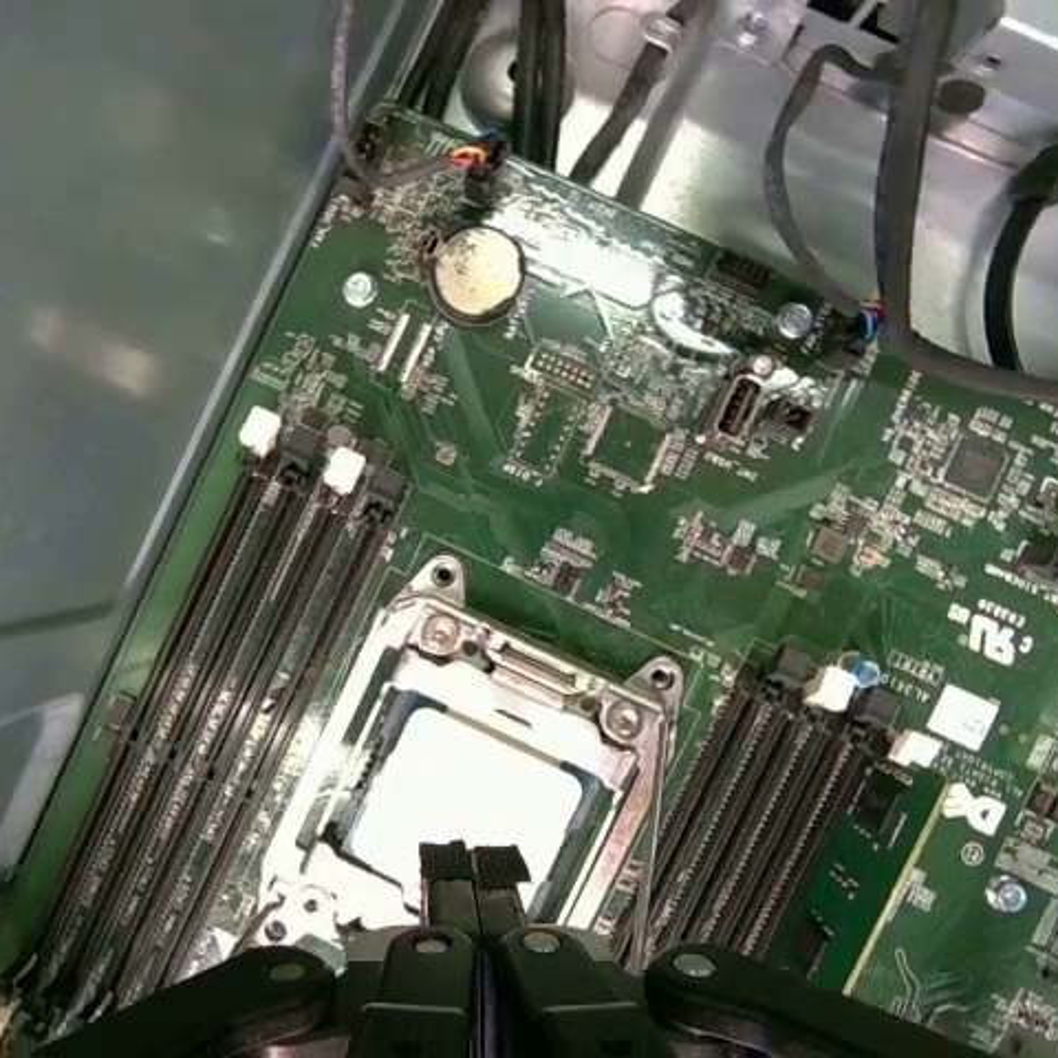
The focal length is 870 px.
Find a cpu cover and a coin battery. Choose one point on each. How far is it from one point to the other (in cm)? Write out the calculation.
Cpu cover: pixel (585, 699), depth ≈ 20.1 cm
Coin battery: pixel (479, 270), depth ≈ 19.9 cm
Difference in the image plane ≈ 10.1 cm
Depth difference = 20.1 − 19.9 = 0.2 cm
Distance = √(difference in the image plane² + depth difference²) = √(10.1² + 0.2²) = 10.1 cm
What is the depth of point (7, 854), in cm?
20.9
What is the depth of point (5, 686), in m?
0.163
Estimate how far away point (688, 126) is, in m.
0.216
